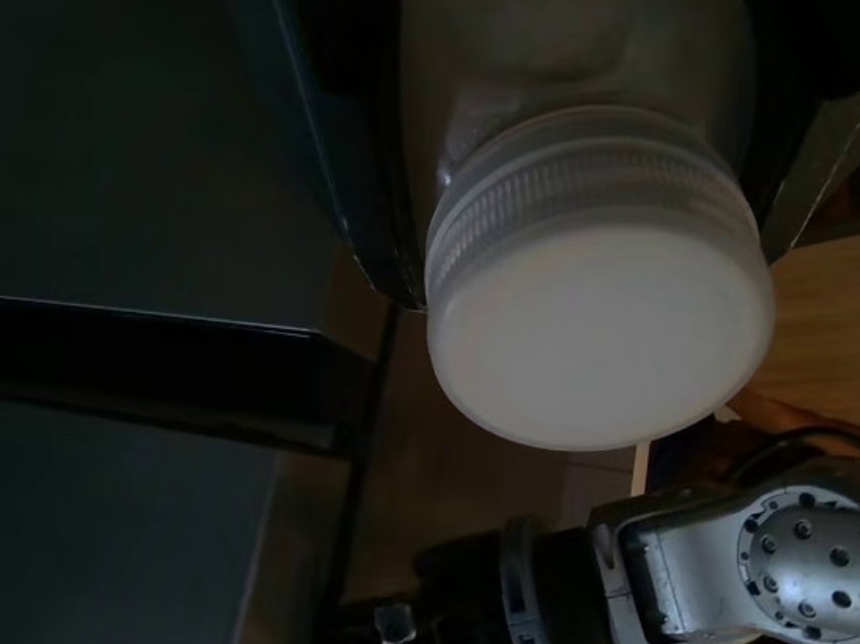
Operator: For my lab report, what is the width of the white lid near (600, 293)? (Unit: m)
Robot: 0.035 m
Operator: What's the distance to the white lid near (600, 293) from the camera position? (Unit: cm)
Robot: 6.1 cm
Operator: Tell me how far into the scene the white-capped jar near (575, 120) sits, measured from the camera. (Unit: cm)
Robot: 6.3 cm
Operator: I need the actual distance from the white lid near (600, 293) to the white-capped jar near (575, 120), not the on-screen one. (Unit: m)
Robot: 0.018 m
